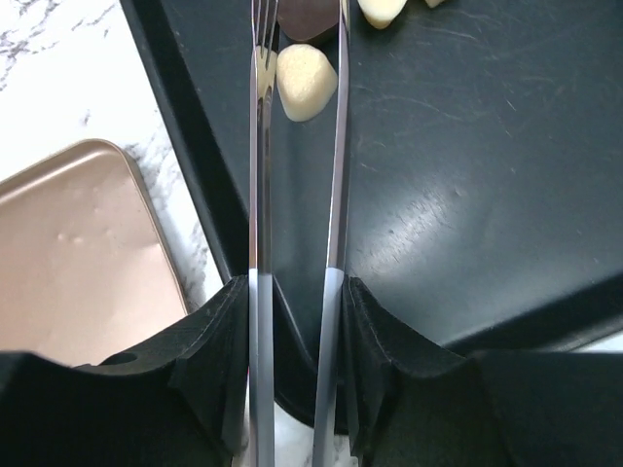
<question>Compute the norm of the vector from the spot at pixel (23, 64) to the spot at pixel (551, 255).
[A] 64.5 cm
[B] 30.6 cm</question>
<answer>[B]</answer>
<question>Compute the norm of the vector from the spot at pixel (206, 174) to the spot at pixel (161, 173).
[A] 2.6 cm
[B] 3.8 cm
[C] 1.8 cm</question>
<answer>[B]</answer>
<question>Compute the norm of the vector from the spot at pixel (241, 243) to the spot at pixel (432, 31).
[A] 30.8 cm
[B] 14.1 cm
[C] 67.2 cm</question>
<answer>[B]</answer>
